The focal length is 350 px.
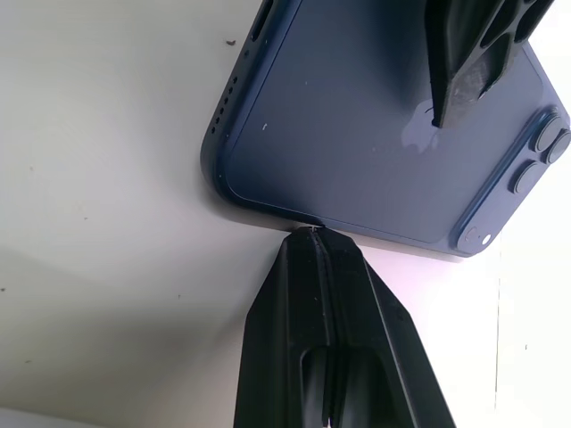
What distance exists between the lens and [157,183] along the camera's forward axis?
78 millimetres

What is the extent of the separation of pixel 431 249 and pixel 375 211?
5.4 cm

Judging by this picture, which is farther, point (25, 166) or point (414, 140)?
point (414, 140)

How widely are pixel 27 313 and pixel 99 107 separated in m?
0.04

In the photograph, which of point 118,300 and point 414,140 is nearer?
point 118,300

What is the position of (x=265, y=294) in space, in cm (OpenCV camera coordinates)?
(-0.3, 1.6, 6.9)

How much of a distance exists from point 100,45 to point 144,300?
54 millimetres

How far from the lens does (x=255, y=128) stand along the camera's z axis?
76 millimetres

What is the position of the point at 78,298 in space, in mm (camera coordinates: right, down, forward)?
(-41, 17, 71)

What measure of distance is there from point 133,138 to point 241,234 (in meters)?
0.03

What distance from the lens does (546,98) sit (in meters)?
0.15

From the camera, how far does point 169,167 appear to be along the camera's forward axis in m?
0.08

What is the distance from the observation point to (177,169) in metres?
0.08

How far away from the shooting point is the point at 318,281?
0.07 metres

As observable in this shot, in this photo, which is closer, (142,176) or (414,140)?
(142,176)

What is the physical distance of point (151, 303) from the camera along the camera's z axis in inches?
3.07

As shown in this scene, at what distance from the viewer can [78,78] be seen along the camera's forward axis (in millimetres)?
70

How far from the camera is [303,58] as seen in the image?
7.5 cm

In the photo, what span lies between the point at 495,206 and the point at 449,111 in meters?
0.09

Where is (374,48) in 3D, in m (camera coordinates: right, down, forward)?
(0.022, -0.039, 0.083)
